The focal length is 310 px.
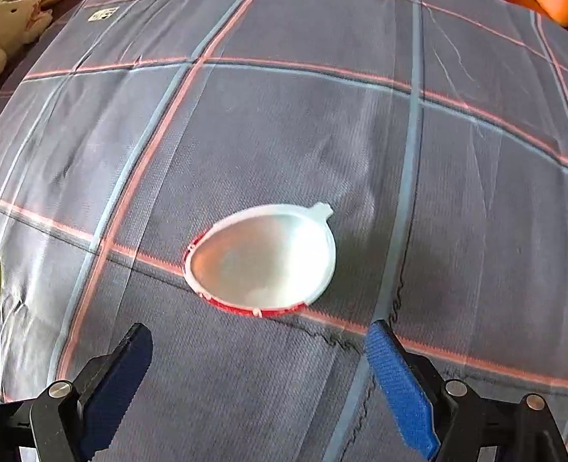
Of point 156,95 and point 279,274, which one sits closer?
point 279,274

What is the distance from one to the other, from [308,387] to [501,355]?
111mm

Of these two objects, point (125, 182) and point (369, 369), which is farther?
point (125, 182)

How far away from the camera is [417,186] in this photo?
168 mm

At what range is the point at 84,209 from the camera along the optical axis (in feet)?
0.612

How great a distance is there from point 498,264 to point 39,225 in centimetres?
31.8

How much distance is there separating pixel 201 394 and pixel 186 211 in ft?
0.340

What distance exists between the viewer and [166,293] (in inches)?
6.31

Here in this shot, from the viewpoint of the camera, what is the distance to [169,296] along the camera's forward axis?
0.160m

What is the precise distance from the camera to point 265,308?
0.413 ft

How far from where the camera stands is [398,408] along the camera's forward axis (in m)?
0.080

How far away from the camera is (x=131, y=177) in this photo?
18.9 centimetres

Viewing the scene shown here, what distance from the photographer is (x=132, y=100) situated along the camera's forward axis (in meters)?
0.217

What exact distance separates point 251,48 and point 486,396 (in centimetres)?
28.9

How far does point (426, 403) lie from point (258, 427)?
100 millimetres

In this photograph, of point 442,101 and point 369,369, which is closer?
point 369,369

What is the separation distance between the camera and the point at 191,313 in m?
0.156

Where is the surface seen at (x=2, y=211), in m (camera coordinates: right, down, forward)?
(-0.260, -0.023, 0.200)

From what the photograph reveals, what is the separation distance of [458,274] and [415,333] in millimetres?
41

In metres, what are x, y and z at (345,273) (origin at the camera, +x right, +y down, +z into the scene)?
(0.032, 0.021, 0.155)

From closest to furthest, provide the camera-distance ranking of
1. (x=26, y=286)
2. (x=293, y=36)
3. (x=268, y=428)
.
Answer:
(x=268, y=428) → (x=26, y=286) → (x=293, y=36)

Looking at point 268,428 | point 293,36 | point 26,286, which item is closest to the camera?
point 268,428

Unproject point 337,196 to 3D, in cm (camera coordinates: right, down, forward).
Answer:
(3.0, -1.9, 16.9)
